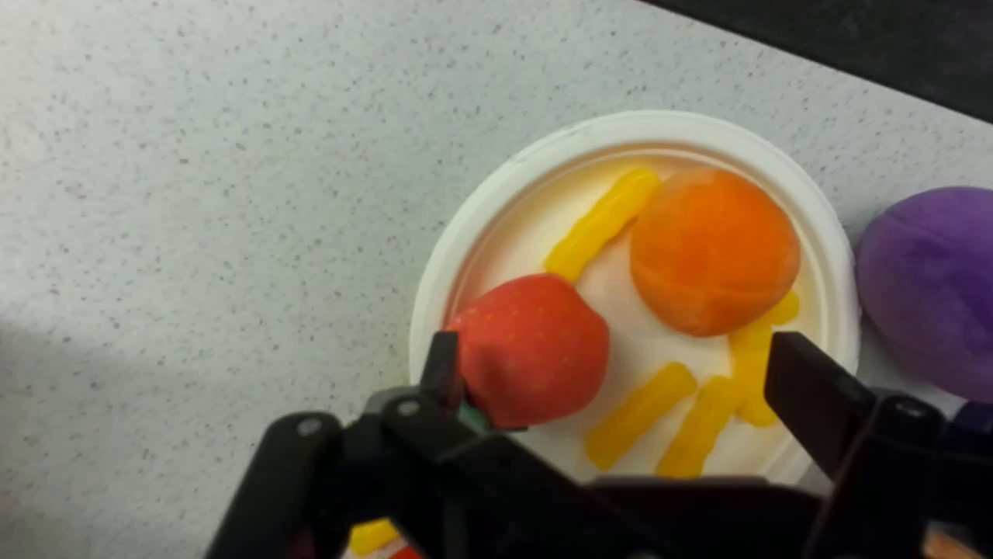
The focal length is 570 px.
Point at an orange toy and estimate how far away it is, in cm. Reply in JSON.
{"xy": [714, 253], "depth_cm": 17.8}
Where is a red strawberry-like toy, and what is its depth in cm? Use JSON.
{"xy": [536, 353], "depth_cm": 17.8}
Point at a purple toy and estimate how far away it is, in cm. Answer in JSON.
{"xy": [932, 287], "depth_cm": 18.7}
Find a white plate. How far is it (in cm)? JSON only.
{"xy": [465, 232], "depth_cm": 20.2}
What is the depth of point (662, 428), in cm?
23.2
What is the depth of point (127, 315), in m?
0.201
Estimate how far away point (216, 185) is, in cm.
19.6
